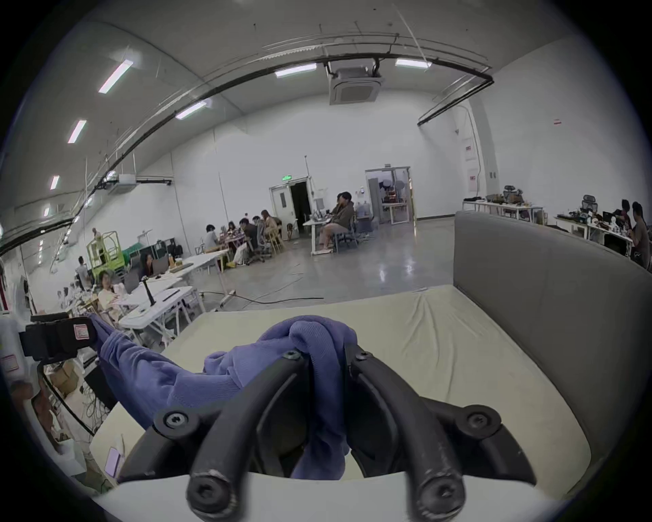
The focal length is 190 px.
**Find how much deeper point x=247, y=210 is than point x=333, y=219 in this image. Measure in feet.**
8.8

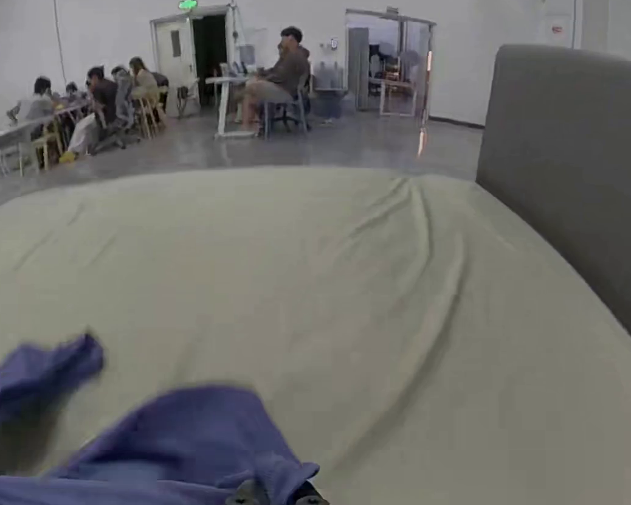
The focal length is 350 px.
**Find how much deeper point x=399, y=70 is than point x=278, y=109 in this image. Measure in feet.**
7.0

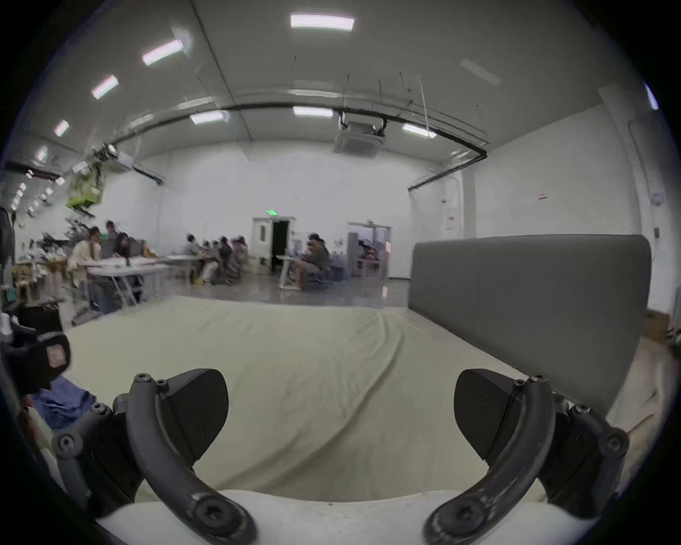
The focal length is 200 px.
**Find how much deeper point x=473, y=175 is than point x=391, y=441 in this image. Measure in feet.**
20.1

